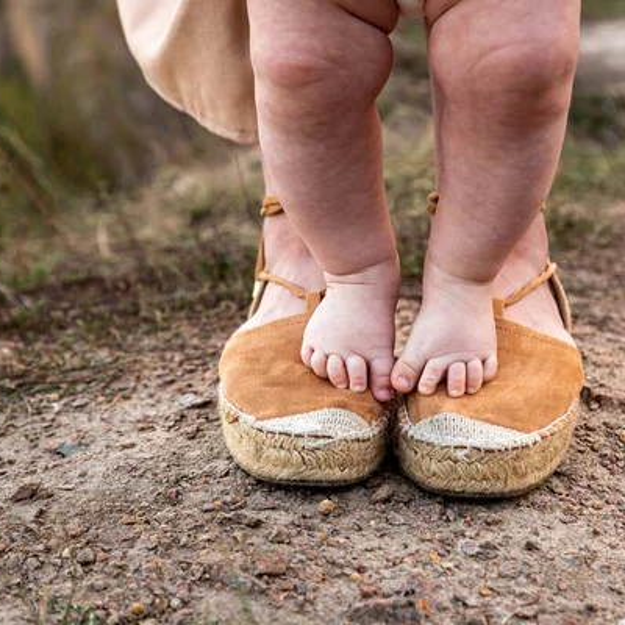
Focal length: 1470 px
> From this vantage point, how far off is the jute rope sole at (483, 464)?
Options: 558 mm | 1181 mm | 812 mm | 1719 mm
812 mm
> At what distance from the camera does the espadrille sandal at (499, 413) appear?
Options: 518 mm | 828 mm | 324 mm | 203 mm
828 mm
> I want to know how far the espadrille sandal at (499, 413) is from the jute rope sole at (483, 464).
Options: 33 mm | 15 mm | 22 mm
33 mm
